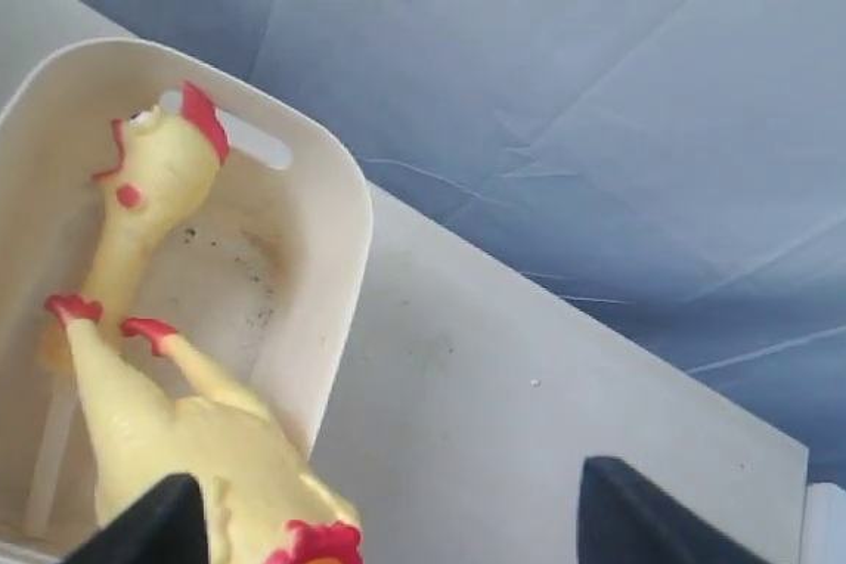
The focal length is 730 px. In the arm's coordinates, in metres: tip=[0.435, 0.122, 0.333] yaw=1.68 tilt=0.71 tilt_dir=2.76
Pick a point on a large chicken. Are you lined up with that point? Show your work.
Large chicken: pixel (198, 445)
Where the gripper would land if it went straight down: (147, 518)
Error right in the image ≈ -0.005 m, after correcting for the viewing angle (in raw pixels, the point is right of the landing spot)
Error up in the image ≈ 0.028 m
Image right, in the arm's axes = (cos(yaw), sin(yaw)) = (cos(1.68), sin(1.68)) = (-0.109, 0.994)
Image up, in the arm's axes = (-sin(yaw), cos(yaw)) = (-0.994, -0.109)
Move = error right × image right + error up × image up = -0.005 × (-0.109, 0.994) + 0.028 × (-0.994, -0.109) = (-0.027, -0.008) m
Target = tip + move = (0.435, 0.122) + (-0.027, -0.008) = (0.408, 0.114) m
Length of the move = √((-0.027)² + (-0.008)²) = 0.028 m
Lined up (within 0.02 m)? 0.028 ≥ 0.02, so no
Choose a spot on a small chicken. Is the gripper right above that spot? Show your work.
Small chicken: pixel (154, 164)
Where the gripper would land if it went straight down: (147, 518)
Error right in the image ≈ -0.025 m
Error up in the image ≈ 0.175 m
Image right, in the arm's axes = (cos(yaw), sin(yaw)) = (cos(1.68), sin(1.68)) = (-0.109, 0.994)
Image up, in the arm's axes = (-sin(yaw), cos(yaw)) = (-0.994, -0.109)
Move = error right × image right + error up × image up = -0.025 × (-0.109, 0.994) + 0.175 × (-0.994, -0.109) = (-0.171, -0.044) m
Target = tip + move = (0.435, 0.122) + (-0.171, -0.044) = (0.264, 0.078) m
Length of the move = √((-0.171)² + (-0.044)²) = 0.177 m
Lined up (within 0.02 m)? 0.177 ≥ 0.02, so no
